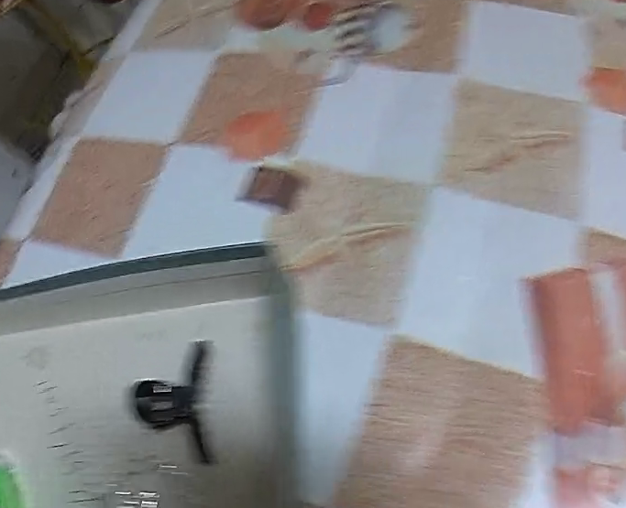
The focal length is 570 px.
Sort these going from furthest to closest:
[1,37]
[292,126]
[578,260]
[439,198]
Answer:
1. [1,37]
2. [292,126]
3. [439,198]
4. [578,260]

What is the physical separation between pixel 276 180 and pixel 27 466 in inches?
6.47

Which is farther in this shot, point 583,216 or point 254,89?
point 254,89

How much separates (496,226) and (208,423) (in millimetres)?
135

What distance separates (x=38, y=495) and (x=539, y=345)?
20.5cm

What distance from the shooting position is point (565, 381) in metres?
0.183

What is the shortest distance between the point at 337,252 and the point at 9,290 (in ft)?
0.442

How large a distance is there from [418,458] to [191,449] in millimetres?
82

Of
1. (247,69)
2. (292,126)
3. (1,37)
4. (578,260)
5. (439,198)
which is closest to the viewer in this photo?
(578,260)

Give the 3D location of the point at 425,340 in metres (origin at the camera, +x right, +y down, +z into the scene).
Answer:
(0.041, 0.029, 0.201)

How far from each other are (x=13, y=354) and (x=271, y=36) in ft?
0.699

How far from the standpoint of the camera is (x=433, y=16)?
28.0 centimetres

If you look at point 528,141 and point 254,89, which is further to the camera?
point 254,89

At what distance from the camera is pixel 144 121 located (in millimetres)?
284

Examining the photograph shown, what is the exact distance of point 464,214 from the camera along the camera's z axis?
22.2 centimetres

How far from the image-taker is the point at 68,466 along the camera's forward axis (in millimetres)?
198

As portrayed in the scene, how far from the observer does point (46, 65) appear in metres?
1.237

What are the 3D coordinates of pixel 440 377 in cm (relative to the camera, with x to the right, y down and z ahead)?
(4.6, 4.1, 19.4)

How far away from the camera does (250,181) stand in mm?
250

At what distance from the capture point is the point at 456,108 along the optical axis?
247mm

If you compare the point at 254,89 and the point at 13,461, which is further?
the point at 254,89

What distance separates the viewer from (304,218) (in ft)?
0.774

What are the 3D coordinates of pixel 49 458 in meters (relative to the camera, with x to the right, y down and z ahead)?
(-0.107, 0.082, 0.201)
